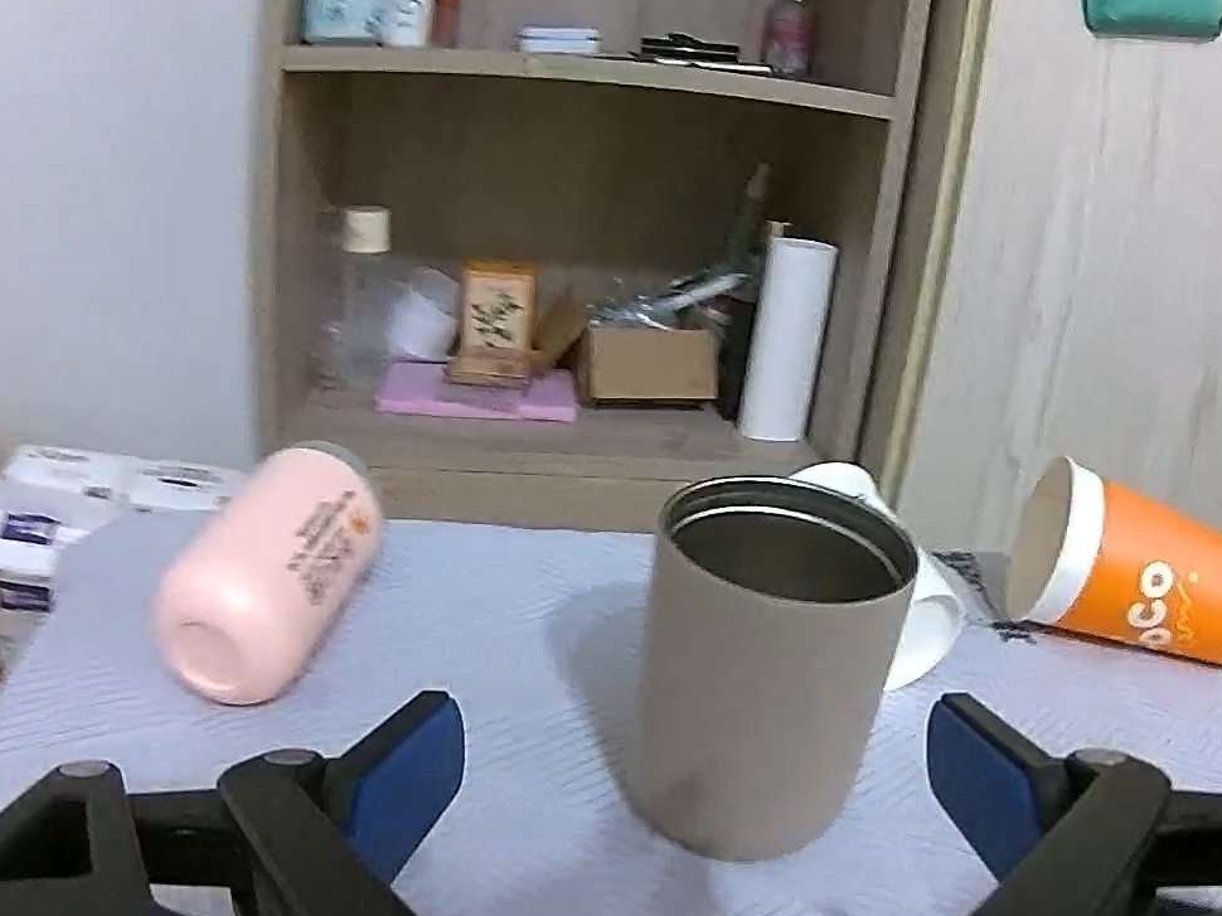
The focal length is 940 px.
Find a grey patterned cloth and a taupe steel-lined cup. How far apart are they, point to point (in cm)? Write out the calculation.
Grey patterned cloth: at (523, 623), depth ≈ 38.4 cm
Taupe steel-lined cup: at (753, 725), depth ≈ 25.3 cm
Difference across the image ≈ 8.7 cm
Depth difference = 38.4 - 25.3 = 13.1 cm
Straight-line distance = sqrt(difference across the image^2 + depth difference^2) = sqrt(8.7^2 + 13.1^2) = 15.7 cm
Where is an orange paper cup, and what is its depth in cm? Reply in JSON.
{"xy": [1104, 560], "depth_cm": 39.0}
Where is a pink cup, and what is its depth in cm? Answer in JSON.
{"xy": [250, 600], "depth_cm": 28.9}
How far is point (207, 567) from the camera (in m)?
0.29
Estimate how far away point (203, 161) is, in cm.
91.2
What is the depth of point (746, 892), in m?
0.27
